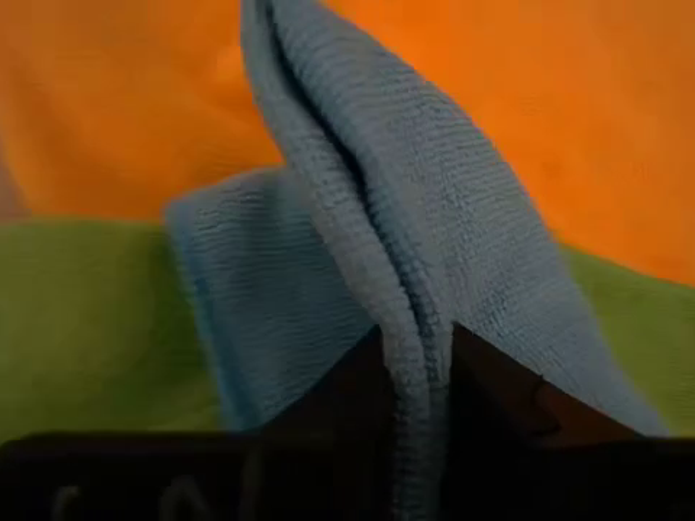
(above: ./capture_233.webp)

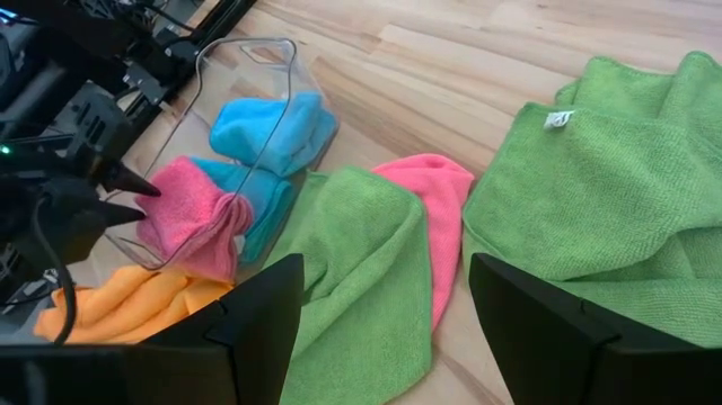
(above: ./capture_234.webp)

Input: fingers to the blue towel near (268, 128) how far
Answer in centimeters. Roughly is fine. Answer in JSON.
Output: {"estimate_cm": 32}
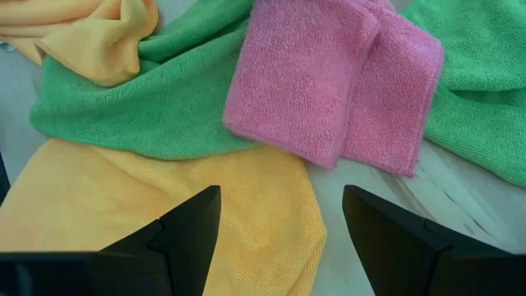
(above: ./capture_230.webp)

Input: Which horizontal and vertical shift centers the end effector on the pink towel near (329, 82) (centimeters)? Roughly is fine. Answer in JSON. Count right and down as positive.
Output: {"right_cm": 5, "down_cm": -3}
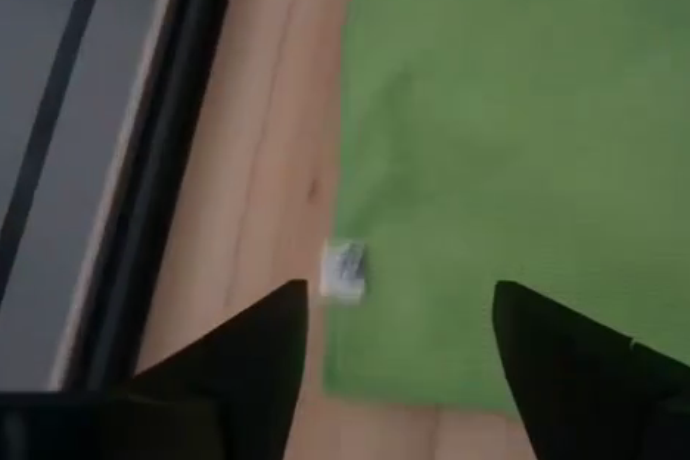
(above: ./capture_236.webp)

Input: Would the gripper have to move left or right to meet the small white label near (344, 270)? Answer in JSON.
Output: {"estimate": "left"}
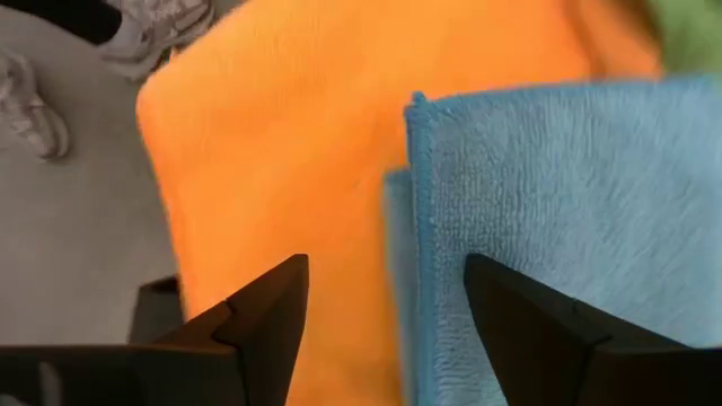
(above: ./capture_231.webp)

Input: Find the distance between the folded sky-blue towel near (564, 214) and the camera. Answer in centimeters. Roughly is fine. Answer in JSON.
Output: {"estimate_cm": 11}
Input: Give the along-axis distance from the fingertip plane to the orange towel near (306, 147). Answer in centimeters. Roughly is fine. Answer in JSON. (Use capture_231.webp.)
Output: {"estimate_cm": 4}
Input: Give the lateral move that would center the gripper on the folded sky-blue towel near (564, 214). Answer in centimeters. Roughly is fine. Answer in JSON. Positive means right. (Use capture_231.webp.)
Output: {"right_cm": 5}
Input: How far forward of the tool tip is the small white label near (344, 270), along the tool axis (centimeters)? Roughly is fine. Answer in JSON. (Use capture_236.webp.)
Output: {"estimate_cm": 8}
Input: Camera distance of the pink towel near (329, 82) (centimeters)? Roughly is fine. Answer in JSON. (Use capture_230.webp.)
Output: {"estimate_cm": 25}
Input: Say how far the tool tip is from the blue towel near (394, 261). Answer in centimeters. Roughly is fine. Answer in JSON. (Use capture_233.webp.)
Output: {"estimate_cm": 3}
